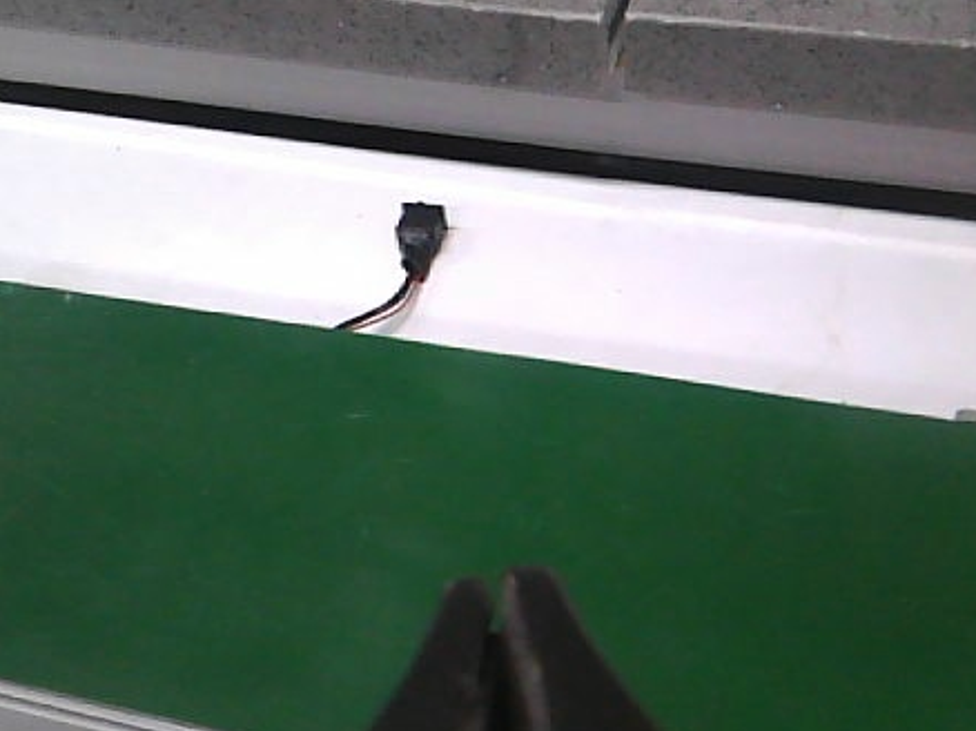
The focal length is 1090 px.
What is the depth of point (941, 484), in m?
0.33
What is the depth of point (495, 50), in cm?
48.7
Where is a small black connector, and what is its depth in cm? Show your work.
Location: (424, 221)
Edges: (422, 203), (422, 279)
Size in the image = 279 - 203 = 76 px
Real size ≈ 3.6 cm
Distance = focal length × real size / size in the image = 1090 × 3.6 / 76 = 51.6 cm
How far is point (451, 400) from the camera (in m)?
0.37
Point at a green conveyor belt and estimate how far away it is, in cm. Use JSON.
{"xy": [921, 634], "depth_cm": 30.4}
